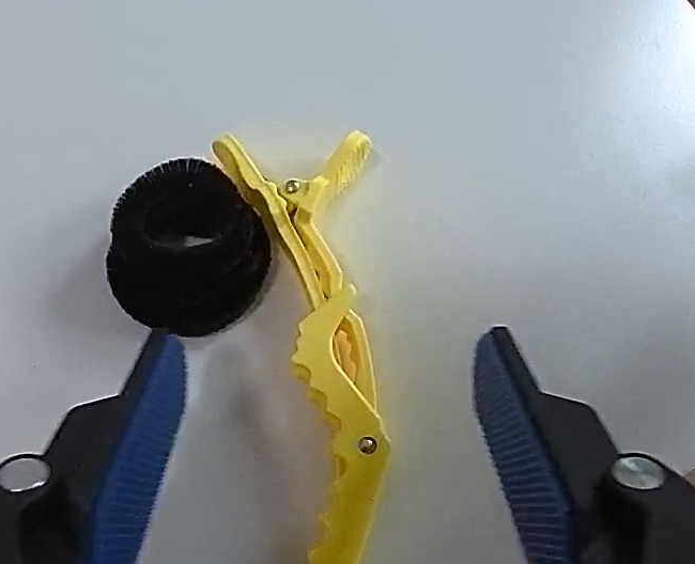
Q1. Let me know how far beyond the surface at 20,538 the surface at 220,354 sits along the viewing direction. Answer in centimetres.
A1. roughly 7.7 centimetres

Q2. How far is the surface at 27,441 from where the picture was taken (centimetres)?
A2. roughly 13.2 centimetres

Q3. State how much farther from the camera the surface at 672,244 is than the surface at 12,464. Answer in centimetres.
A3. roughly 8.6 centimetres

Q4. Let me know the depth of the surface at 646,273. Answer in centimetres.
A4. roughly 16.0 centimetres

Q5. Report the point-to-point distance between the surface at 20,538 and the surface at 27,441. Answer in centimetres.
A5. roughly 7.3 centimetres

